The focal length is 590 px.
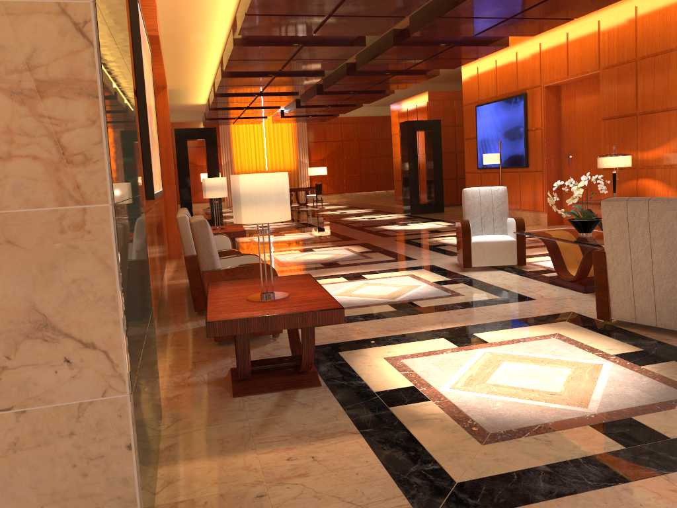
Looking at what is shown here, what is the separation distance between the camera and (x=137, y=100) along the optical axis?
4.07m

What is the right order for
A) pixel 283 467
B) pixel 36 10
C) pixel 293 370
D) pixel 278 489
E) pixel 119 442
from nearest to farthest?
1. pixel 36 10
2. pixel 119 442
3. pixel 278 489
4. pixel 283 467
5. pixel 293 370

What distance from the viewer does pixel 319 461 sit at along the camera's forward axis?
2.56 meters

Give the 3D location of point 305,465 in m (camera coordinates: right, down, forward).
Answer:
(-0.14, 1.02, 2.53)

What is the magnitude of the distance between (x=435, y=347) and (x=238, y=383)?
1406 mm

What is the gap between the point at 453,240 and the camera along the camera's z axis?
9879mm

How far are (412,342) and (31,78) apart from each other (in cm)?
316

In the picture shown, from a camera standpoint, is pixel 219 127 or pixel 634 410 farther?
pixel 219 127

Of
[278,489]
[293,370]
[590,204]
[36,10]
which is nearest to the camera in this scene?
[36,10]

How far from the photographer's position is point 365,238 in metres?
10.9

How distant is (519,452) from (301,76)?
35.2 ft

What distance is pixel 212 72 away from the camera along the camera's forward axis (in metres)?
16.2

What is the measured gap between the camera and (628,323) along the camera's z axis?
4402 mm

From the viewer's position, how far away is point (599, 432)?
2682 mm

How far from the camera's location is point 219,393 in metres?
3.43

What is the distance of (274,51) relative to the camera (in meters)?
9.61

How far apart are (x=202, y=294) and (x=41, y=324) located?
12.0 feet

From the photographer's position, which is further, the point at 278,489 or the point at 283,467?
the point at 283,467

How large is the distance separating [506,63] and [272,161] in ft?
50.4

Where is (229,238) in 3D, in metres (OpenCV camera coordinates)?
(-1.32, 0.10, 7.08)

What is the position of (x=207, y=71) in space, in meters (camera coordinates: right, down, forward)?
(-3.57, -4.33, 15.93)

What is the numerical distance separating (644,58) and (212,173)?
952 centimetres

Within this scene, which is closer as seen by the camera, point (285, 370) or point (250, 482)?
point (250, 482)
